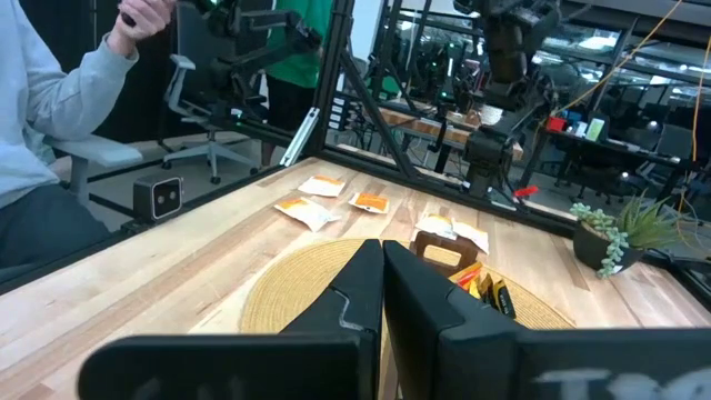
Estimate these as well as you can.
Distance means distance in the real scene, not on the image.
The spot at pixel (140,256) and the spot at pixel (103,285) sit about 0.05 m from each other.
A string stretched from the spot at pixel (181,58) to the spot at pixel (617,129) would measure 3.98 m.
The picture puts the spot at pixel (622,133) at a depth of 3.59 m.
